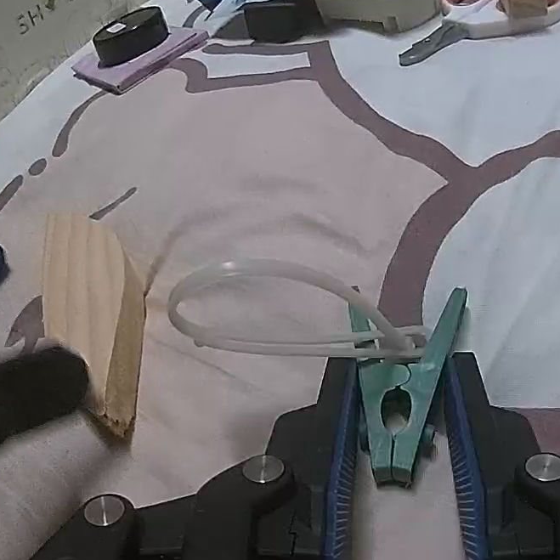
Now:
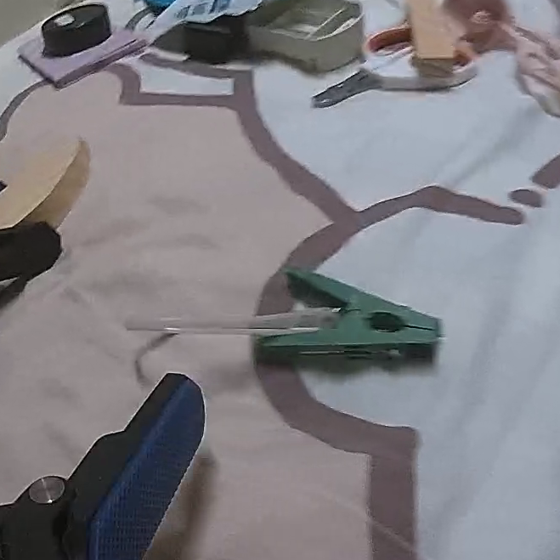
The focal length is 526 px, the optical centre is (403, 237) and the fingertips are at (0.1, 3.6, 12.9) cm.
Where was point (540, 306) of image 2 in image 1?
out of view
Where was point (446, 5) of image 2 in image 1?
out of view
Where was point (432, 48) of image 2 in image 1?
out of view
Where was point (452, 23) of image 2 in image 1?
out of view
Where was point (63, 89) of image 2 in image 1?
[124, 94]
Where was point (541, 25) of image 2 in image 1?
out of view
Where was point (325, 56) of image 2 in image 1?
[403, 13]
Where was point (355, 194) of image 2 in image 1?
[468, 149]
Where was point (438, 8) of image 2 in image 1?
out of view
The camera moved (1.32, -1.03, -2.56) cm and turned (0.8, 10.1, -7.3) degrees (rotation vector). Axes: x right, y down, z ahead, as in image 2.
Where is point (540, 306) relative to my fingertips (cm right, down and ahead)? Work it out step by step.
Same point in image 1: out of view, so can't triangulate
Depth ≈ 16.5 cm
Right of the camera ≈ 4.5 cm
Down from the camera ≈ 2.2 cm
From the fingertips = (right, down, depth) − fingertips = (4.5, 2.2, 16.5) − (0.1, 3.6, 12.9) = (4.4, -1.4, 3.6) cm
Between the fingers? no
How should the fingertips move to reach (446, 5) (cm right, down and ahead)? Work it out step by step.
Same point in image 1: out of view, so can't triangulate
Depth ≈ 29.6 cm
Right of the camera ≈ 2.6 cm
Down from the camera ≈ -14.1 cm
From the fingertips = (right, down, depth) − fingertips = (2.6, -14.1, 29.6) − (0.1, 3.6, 12.9) = (2.5, -17.7, 16.7) cm
Between the fingers? no
